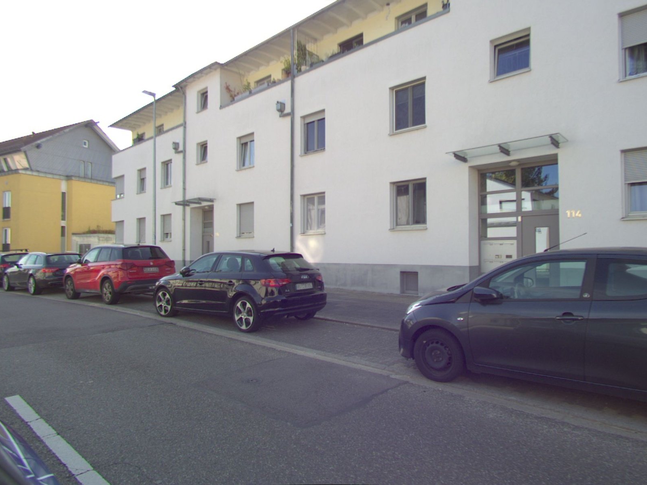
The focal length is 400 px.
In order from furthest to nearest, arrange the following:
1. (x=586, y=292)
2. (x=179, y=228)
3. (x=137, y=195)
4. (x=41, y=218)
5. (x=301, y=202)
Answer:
1. (x=41, y=218)
2. (x=137, y=195)
3. (x=179, y=228)
4. (x=301, y=202)
5. (x=586, y=292)

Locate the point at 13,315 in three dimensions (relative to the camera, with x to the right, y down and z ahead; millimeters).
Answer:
(-6824, 1558, 9045)

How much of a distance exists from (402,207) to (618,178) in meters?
5.71

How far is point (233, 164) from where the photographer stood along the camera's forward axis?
16974mm

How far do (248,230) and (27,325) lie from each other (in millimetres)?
9302

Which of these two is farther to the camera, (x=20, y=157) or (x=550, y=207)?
(x=20, y=157)

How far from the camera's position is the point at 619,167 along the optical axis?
26.2 ft

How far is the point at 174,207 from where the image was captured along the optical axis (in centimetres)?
2041

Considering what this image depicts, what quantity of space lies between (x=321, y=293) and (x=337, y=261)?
5.54 m

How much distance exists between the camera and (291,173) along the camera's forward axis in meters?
14.4

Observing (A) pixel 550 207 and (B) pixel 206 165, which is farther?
(B) pixel 206 165

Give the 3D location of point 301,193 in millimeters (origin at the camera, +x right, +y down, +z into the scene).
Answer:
(-785, -1660, 14213)

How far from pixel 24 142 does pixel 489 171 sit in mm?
40951

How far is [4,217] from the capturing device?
32.1 meters

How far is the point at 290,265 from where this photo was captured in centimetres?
735

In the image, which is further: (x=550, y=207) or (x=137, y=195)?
(x=137, y=195)

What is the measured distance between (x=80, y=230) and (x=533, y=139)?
36.0m

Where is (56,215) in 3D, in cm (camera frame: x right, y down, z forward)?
(-2186, -215, 3358)

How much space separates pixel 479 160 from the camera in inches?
390

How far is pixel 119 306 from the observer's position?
10.3 meters

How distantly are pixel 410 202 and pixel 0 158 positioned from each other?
36.9 metres

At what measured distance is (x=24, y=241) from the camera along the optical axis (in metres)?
31.5

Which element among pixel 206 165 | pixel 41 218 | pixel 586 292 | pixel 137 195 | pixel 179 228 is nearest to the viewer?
pixel 586 292
